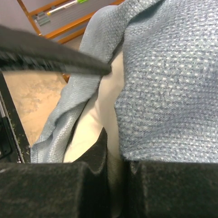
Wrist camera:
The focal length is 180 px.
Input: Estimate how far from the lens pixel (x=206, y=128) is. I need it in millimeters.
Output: about 80 mm
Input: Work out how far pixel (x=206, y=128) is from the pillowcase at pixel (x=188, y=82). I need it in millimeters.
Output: about 24 mm
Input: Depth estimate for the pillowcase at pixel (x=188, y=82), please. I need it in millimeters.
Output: about 76 mm
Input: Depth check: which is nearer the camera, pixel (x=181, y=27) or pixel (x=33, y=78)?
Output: pixel (x=181, y=27)
